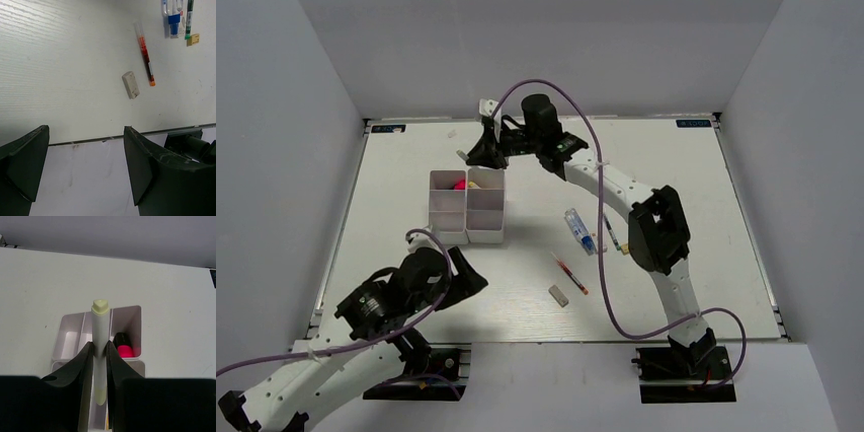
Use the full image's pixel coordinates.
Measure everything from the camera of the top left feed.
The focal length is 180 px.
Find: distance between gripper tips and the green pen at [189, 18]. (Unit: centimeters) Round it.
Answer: 41 cm away.
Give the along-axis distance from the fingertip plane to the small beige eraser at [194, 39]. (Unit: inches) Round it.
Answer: 13 in along the approach axis.
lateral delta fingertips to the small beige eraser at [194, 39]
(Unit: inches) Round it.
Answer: About 10 in right.
